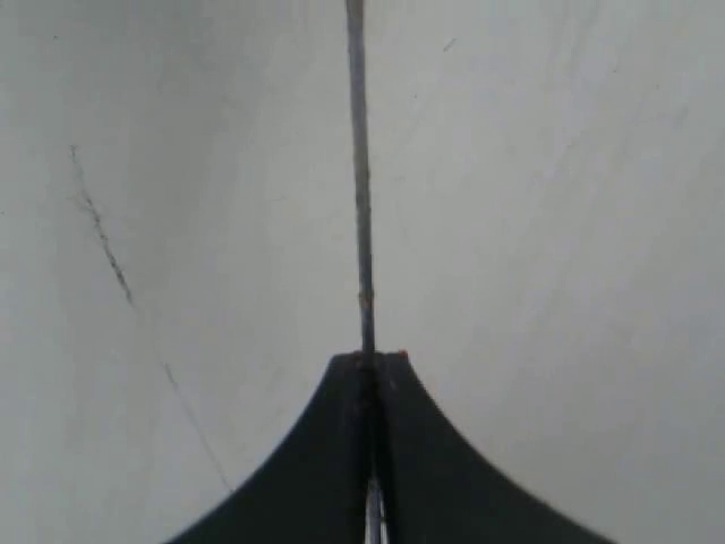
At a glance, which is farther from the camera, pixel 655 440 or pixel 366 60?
pixel 655 440

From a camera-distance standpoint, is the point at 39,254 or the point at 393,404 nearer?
the point at 393,404

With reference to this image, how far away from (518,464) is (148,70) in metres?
0.188

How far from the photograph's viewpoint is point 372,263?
0.190 m

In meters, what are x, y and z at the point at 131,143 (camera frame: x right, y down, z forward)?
(-0.079, -0.036, 0.195)

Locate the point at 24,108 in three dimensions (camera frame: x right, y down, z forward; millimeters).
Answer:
(-119, -49, 200)

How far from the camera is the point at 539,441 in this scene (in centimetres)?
20.0

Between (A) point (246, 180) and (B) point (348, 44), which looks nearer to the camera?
(B) point (348, 44)

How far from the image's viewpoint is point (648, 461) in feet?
0.632

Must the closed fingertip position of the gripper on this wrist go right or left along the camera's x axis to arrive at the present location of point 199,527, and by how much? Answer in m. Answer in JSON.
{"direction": "left", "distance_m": 0.019}

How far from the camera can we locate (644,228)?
0.163 metres

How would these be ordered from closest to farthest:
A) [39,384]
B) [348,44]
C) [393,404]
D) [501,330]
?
1. [393,404]
2. [348,44]
3. [501,330]
4. [39,384]

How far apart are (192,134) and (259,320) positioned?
0.072m

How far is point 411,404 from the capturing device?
93 millimetres

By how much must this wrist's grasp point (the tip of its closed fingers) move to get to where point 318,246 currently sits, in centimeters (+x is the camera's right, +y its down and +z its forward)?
(-1.6, -3.2, 7.3)

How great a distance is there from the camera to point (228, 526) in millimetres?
62

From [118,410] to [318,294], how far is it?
0.382 ft

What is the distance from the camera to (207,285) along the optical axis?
210 mm

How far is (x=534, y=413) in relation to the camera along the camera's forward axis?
7.73 inches

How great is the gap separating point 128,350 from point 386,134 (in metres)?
0.143

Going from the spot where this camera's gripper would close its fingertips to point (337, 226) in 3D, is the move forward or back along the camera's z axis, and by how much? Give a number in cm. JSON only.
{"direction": "forward", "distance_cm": 6.8}

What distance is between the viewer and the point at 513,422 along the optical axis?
20.0 cm

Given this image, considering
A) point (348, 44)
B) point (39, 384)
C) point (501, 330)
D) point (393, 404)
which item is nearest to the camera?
point (393, 404)

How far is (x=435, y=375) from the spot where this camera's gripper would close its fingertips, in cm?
8.6

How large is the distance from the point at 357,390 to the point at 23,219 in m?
0.182

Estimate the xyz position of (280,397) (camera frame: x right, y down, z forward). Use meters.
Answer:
(-0.032, 0.060, 0.222)

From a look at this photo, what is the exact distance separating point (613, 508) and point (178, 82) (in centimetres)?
21.2
